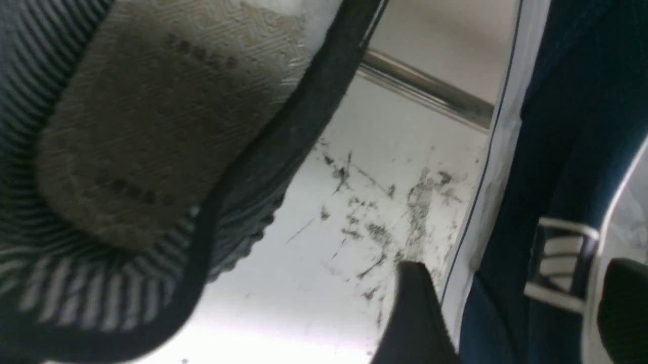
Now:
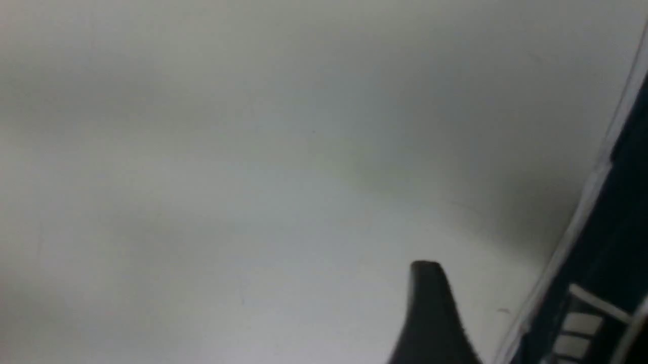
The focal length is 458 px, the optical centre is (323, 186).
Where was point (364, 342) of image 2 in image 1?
out of view
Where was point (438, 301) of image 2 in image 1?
on the gripper
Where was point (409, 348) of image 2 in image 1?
on the gripper
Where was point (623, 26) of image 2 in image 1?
out of view
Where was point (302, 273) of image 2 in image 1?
out of view
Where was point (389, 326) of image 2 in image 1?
out of view
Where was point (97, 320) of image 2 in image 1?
out of view
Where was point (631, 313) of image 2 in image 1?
on the gripper
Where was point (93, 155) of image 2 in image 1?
out of view
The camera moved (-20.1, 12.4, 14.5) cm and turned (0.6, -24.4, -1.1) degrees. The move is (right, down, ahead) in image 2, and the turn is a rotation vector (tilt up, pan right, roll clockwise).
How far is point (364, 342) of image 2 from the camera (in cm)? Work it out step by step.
Same point in image 1: out of view, so can't triangulate
Estimated depth ≈ 15.9 cm
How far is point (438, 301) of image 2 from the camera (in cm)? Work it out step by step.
Same point in image 1: it moves with the camera, so can't triangulate
Estimated depth ≈ 9.6 cm
